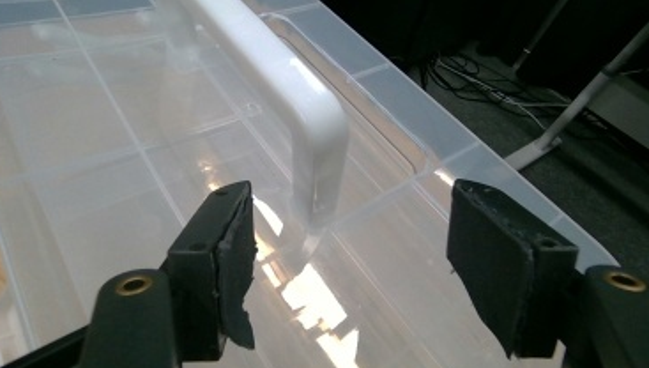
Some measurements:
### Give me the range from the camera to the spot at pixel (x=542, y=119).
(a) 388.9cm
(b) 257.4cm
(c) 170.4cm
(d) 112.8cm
c

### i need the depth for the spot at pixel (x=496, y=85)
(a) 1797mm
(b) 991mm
a

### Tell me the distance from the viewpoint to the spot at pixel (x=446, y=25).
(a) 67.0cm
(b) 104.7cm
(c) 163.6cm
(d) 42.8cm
c

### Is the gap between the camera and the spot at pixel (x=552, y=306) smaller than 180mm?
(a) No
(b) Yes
b

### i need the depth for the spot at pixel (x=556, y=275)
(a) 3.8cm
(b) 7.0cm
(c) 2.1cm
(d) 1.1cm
b

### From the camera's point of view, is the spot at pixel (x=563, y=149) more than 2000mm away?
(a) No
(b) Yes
a

